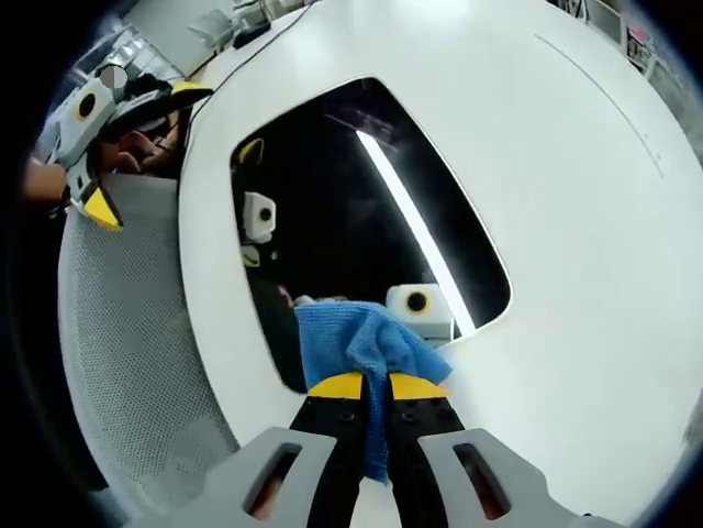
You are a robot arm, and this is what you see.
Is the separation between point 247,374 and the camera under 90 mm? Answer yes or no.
no
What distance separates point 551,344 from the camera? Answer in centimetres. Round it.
11
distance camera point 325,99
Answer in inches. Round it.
7
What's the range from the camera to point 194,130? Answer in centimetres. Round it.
23
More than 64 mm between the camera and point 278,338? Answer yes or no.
yes
